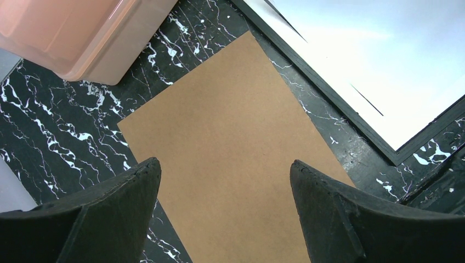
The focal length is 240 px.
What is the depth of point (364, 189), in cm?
37.0
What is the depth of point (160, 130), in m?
0.438
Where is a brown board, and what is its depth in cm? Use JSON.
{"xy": [225, 128], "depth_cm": 41.5}
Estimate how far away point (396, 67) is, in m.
0.367
